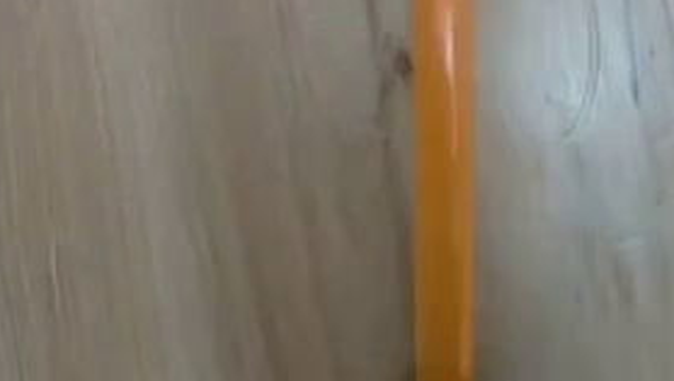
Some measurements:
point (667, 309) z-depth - 9.9 cm.
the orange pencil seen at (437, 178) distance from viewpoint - 9.8 cm.
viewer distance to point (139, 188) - 10.2 cm.
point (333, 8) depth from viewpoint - 10.0 cm.
